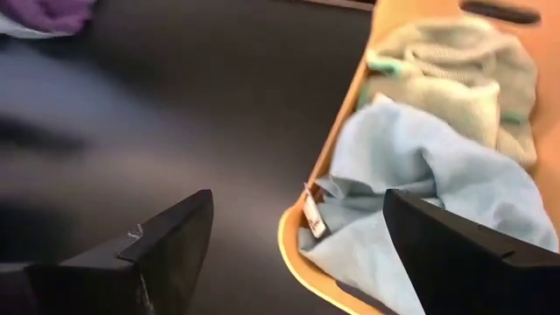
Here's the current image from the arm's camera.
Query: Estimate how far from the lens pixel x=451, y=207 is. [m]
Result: around 0.207 metres
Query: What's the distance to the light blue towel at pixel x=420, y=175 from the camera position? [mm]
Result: around 230 millimetres
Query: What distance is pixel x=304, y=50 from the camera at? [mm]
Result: around 364 millimetres
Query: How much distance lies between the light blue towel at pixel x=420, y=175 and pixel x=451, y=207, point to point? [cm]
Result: around 3.4 centimetres
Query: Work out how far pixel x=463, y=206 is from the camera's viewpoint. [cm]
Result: around 20.2 centimetres
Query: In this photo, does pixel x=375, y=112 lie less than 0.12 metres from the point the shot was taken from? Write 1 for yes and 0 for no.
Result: 0
